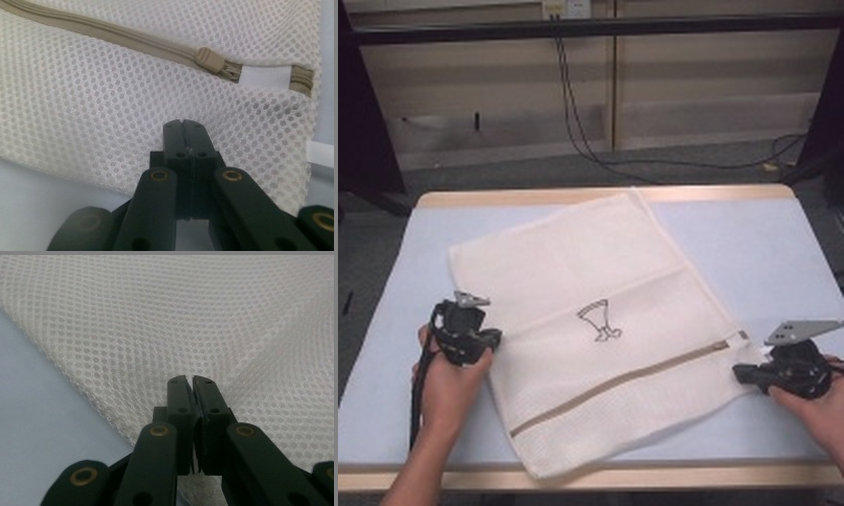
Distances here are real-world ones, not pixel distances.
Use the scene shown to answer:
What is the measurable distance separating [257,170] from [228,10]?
0.352 feet

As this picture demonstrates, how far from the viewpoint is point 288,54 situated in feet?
0.40

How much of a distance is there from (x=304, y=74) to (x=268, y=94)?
0.080 feet

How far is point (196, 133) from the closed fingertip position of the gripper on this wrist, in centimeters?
2.1

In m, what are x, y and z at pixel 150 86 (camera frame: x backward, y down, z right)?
(-0.126, -0.022, -0.009)

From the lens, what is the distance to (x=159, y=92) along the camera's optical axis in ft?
0.41

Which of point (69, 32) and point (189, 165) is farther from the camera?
point (69, 32)

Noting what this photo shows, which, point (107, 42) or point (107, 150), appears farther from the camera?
point (107, 42)

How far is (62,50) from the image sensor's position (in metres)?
0.14

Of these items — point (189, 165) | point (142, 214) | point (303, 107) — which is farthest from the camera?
point (303, 107)

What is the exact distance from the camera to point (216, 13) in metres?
0.15

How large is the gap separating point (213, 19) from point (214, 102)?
0.07 meters

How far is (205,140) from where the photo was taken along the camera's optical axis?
0.287 ft

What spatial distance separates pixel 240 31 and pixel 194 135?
8.8 centimetres

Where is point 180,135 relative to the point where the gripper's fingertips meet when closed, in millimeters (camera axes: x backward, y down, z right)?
(20, -2, 0)

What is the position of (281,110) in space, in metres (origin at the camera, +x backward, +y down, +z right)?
(-0.102, -0.007, 0.051)

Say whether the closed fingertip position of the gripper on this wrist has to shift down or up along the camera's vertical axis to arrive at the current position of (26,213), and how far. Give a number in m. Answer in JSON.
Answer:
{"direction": "down", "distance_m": 0.036}

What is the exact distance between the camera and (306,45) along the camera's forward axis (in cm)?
12.1

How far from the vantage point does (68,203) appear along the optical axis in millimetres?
100

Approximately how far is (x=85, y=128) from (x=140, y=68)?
0.05 meters

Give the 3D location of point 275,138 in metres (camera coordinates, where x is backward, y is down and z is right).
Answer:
(-0.098, 0.006, 0.046)

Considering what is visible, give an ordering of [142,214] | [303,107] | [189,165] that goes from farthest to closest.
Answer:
[303,107] → [189,165] → [142,214]

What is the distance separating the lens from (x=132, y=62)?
0.14 meters

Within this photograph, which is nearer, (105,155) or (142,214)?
(142,214)

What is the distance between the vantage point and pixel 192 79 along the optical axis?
0.417 ft

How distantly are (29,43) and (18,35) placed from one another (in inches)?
0.63

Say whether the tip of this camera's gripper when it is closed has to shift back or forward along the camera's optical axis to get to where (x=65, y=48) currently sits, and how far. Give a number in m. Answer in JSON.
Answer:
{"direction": "forward", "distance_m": 0.030}
